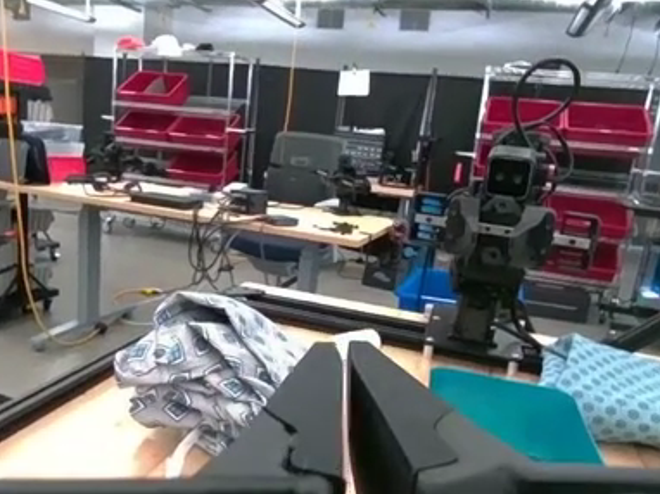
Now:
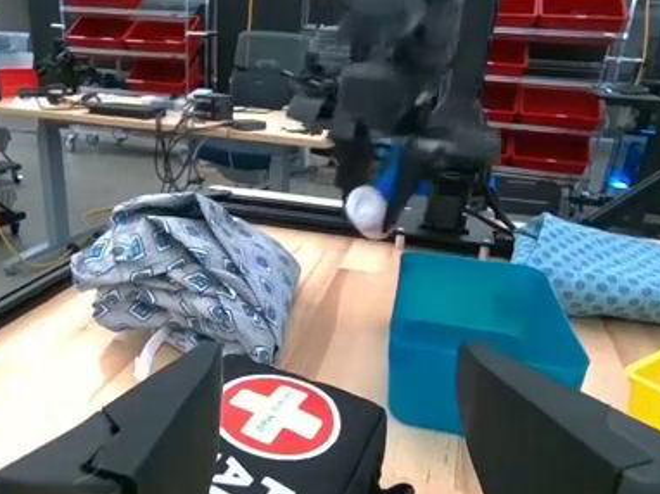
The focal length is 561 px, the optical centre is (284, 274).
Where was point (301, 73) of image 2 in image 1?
[334, 173]
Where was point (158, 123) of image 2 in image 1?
[194, 214]
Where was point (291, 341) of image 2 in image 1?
hidden
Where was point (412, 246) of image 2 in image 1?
[440, 357]
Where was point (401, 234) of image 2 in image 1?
[430, 344]
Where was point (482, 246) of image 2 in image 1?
[511, 361]
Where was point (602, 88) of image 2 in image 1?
[629, 199]
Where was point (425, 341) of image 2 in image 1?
hidden
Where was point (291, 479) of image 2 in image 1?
out of view
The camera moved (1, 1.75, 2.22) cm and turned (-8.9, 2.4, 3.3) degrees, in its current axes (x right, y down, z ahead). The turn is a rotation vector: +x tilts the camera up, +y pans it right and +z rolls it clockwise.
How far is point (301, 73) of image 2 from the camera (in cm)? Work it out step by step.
In image 1: (334, 173)
Lens distortion: small
With the camera's turn undone = (334, 173) rotated by (8.9, -2.4, -3.3) degrees = (303, 78)
Parallax in y = 78 − 73 = 5 px, too small to triangulate
Depth ≈ 283.1 cm
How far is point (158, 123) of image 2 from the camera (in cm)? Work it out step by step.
In image 1: (194, 214)
Lens distortion: small
With the camera's turn undone = (194, 214) rotated by (8.9, -2.4, -3.3) degrees = (161, 129)
Parallax in y = 129 − 123 = 6 px, too small to triangulate
Depth ≈ 204.0 cm
